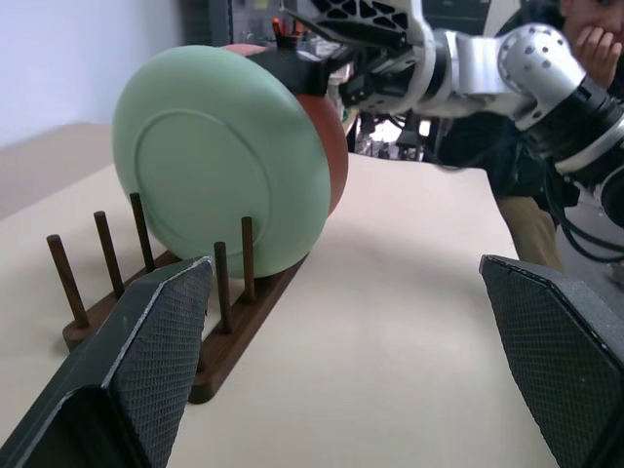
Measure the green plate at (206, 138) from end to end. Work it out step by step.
Physical span ≈ 18.6 cm
Endpoints: (153, 58), (289, 265)
Span in the image = √((289 - 153)² + (265 - 58)²) = 248 px
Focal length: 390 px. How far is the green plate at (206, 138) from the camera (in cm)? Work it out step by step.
Distance from the camera = focal length × physical span / span in the image = 390 × 18.6 / 248 = 29.3 cm
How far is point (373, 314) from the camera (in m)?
0.344
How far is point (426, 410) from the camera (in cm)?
26.1
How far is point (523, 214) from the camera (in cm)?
87.7
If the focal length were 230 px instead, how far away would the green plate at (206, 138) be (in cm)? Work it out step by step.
Distance from the camera = focal length × physical span / span in the image = 230 × 18.6 / 248 = 17.2 cm
